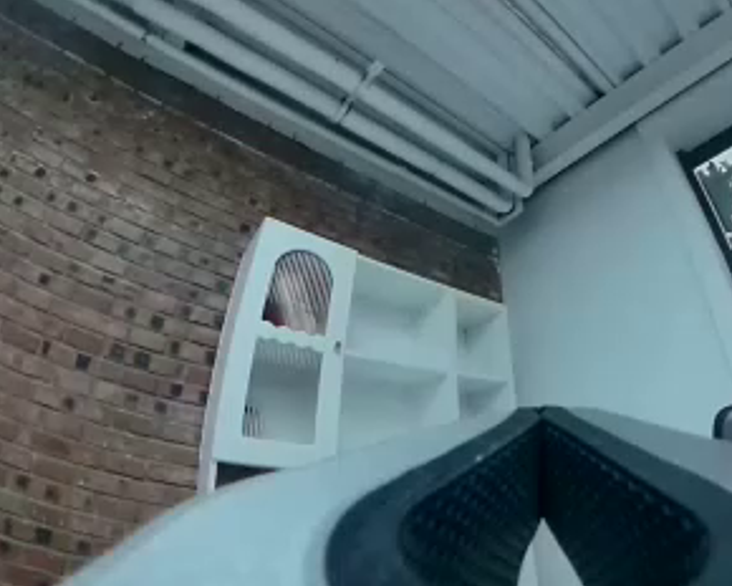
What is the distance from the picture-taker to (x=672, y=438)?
0.251 feet

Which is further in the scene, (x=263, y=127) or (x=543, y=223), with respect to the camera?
(x=543, y=223)

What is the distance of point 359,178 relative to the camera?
1.845 metres

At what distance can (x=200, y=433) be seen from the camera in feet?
3.891

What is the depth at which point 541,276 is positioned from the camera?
1800mm

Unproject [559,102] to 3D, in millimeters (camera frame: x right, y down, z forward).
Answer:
(947, -1000, 1634)

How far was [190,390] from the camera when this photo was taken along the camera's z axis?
4.003 feet

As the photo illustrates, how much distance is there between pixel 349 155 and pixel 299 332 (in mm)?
1007

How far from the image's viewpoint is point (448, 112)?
184.8 centimetres

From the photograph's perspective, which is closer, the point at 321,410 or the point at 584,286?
the point at 321,410

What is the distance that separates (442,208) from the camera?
6.771 feet

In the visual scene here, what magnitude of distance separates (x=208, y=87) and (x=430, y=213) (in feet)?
3.960

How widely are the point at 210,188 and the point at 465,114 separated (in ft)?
4.196

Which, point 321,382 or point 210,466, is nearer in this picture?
point 210,466

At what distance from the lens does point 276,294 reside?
118.3 centimetres

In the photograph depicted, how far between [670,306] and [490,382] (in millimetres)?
767

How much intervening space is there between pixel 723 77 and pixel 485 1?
1160 mm

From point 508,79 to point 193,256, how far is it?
1.562 m

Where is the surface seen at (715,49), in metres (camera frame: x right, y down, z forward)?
(1.413, -1.050, 0.933)

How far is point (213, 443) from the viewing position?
3.046ft

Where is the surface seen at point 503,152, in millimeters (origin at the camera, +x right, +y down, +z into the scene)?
(763, -820, 2021)
